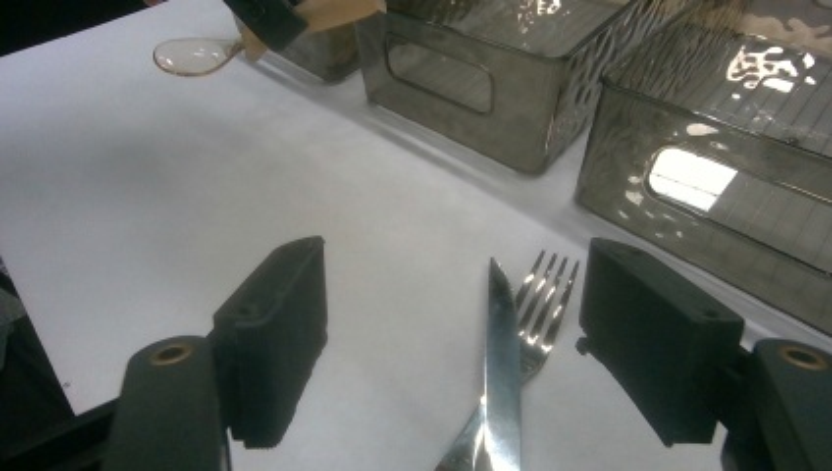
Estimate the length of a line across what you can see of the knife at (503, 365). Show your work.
True size ≈ 1.4 cm
Edges: (485, 365), (519, 365)
Apparent size = 519 - 485 = 34 px
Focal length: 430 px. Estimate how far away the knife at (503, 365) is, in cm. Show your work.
Distance from the camera = focal length * true size / apparent size = 430 * 1.4 / 34 = 17.7 cm
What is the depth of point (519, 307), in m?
0.20
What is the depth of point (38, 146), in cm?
31.7
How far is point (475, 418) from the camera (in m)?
0.17
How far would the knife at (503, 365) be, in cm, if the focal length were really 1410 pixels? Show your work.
Distance from the camera = focal length * true size / apparent size = 1410 * 1.4 / 34 = 58.1 cm
